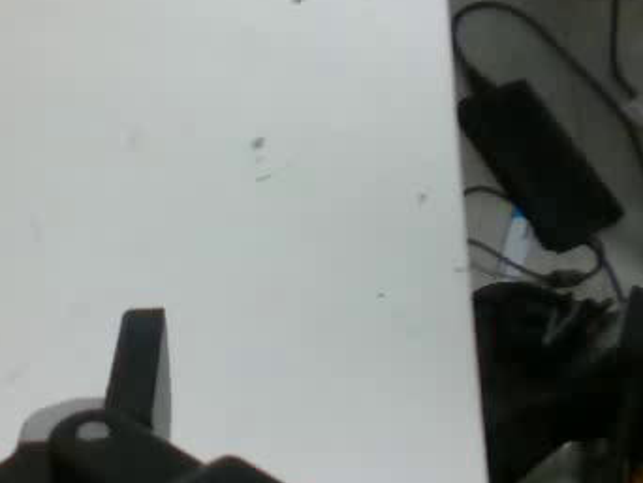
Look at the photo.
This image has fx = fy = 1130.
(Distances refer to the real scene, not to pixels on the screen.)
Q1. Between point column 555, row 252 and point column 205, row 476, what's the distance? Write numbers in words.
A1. One hundred twenty-five centimetres

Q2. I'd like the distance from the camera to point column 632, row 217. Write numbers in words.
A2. One hundred forty-two centimetres

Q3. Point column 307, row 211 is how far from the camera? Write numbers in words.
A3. Fifty-five centimetres

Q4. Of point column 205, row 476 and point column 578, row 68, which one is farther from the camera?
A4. Point column 578, row 68

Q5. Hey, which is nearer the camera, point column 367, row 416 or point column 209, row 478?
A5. Point column 209, row 478

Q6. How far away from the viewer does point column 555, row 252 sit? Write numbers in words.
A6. One hundred thirty-four centimetres

